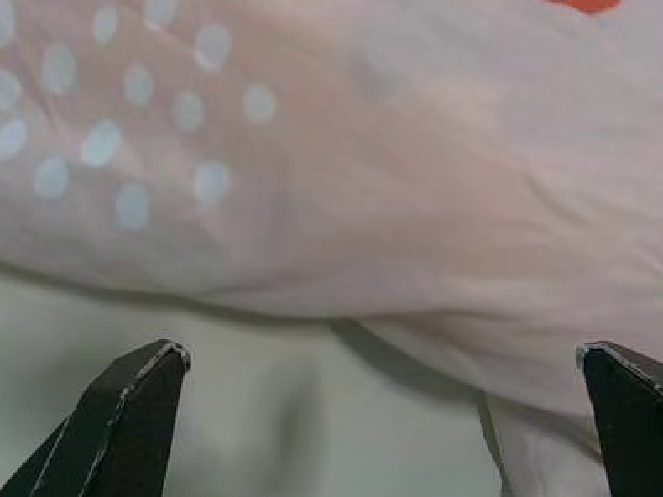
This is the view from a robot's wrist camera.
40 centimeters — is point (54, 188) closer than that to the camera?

yep

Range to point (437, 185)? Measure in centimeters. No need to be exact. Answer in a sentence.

Point (437, 185) appears at a camera distance of 18 centimeters.

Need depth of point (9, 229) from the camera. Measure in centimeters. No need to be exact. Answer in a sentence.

The camera sees point (9, 229) at a depth of 23 centimeters.

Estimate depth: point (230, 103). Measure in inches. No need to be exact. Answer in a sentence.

Looking through the camera, point (230, 103) is about 8 inches away.

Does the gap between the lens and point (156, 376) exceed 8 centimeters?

yep

